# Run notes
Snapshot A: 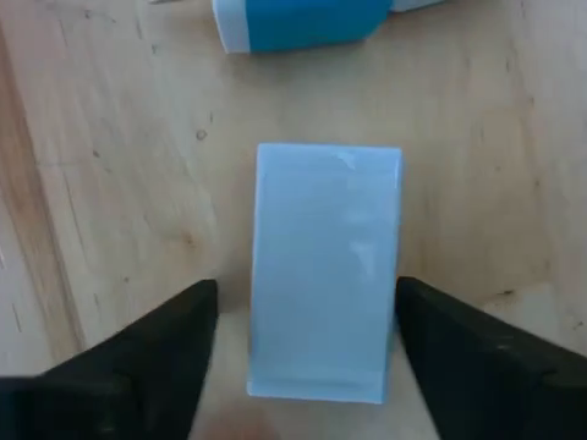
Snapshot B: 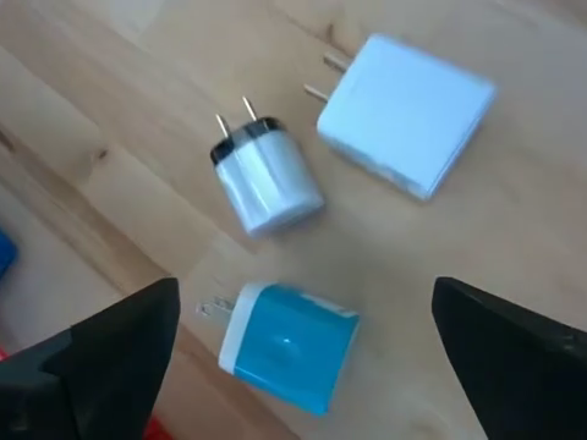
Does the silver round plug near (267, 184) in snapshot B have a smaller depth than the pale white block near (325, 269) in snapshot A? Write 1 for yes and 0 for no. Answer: 0
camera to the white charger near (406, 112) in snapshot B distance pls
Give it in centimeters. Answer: 12.1
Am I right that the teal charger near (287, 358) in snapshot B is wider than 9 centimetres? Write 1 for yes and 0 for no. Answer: 0
